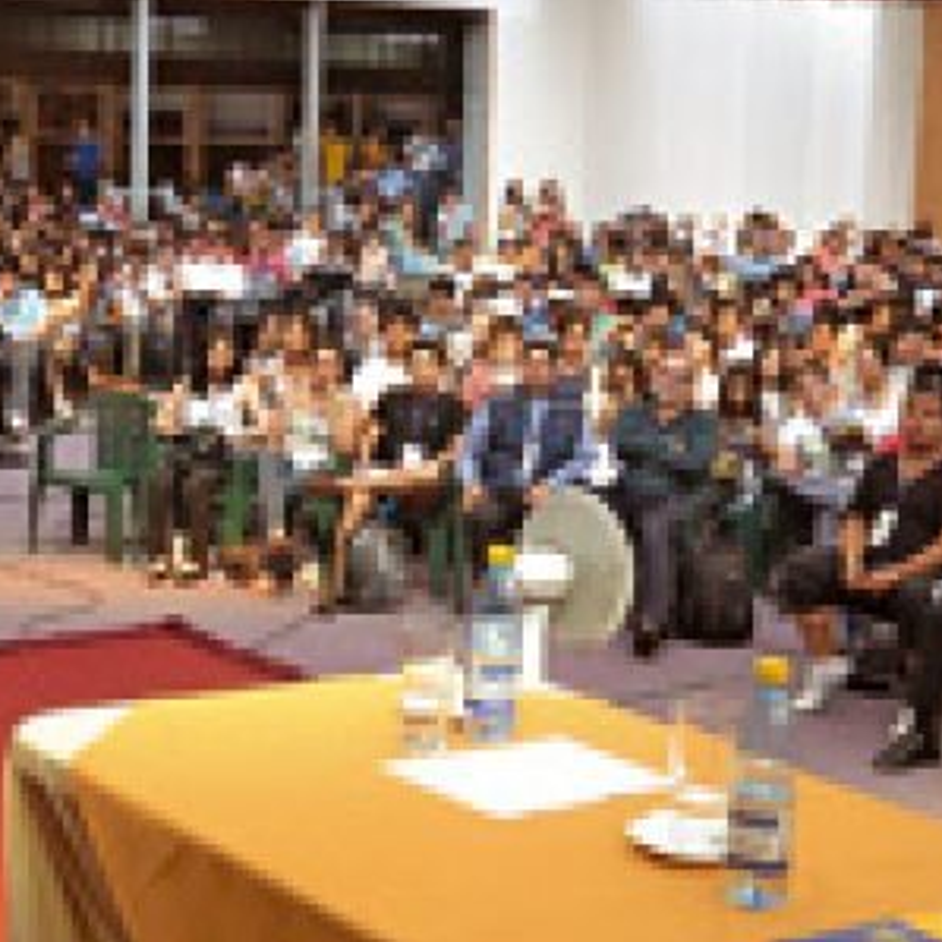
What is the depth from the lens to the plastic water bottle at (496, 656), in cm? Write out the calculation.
Opposite edges: (493, 545), (493, 742)
Physical size across the view ≈ 28.3 cm
Size in pixels = 742 - 545 = 197 px
Focal length ≈ 1990 px
Distance = focal length × physical size / size in pixels = 1990 × 28.3 / 197 = 285.9 cm
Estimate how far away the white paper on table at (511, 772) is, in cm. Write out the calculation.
Opposite edges: (386, 762), (668, 786)
Physical size across the view ≈ 37.9 cm
Size in pixels = √((668 - 386)² + (786 - 762)²) = 283 px
Distance = focal length × physical size / size in pixels = 1990 × 37.9 / 283 = 266.5 cm
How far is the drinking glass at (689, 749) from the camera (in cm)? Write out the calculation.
Opposite edges: (708, 688), (690, 808)
Physical size across the view ≈ 16.4 cm
Size in pixels = √((708 - 690)² + (808 - 688)²) = 121 px
Distance = focal length × physical size / size in pixels = 1990 × 16.4 / 121 = 269.7 cm
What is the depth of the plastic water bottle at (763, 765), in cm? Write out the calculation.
Opposite edges: (760, 654), (758, 910)
Physical size across the view ≈ 28.6 cm
Size in pixels = √((760 - 758)² + (910 - 654)²) = 256 px
Distance = focal length × physical size / size in pixels = 1990 × 28.6 / 256 = 222.3 cm
